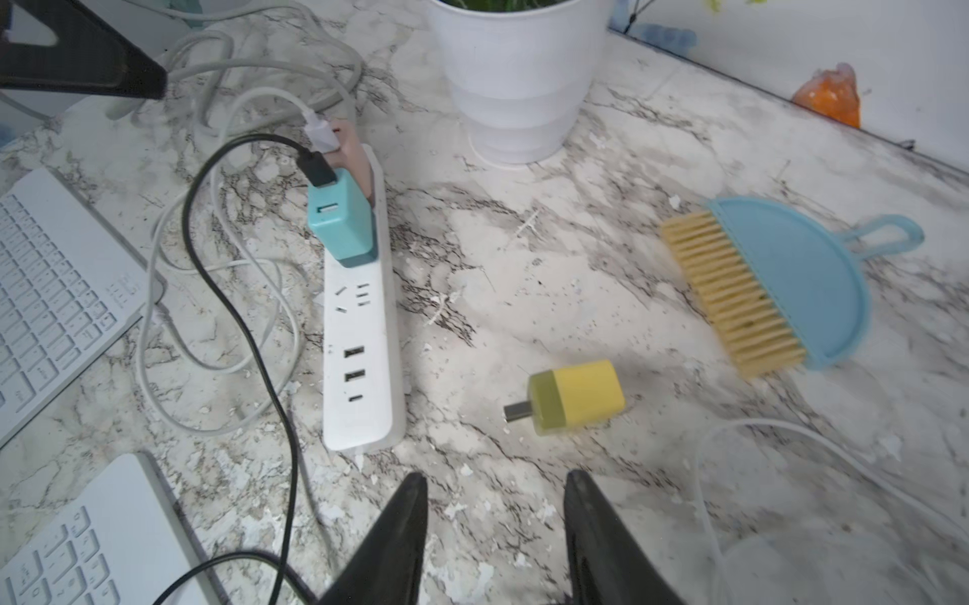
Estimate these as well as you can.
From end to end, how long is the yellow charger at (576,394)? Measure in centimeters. 6.3 centimeters
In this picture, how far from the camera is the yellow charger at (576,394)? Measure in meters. 0.170 meters
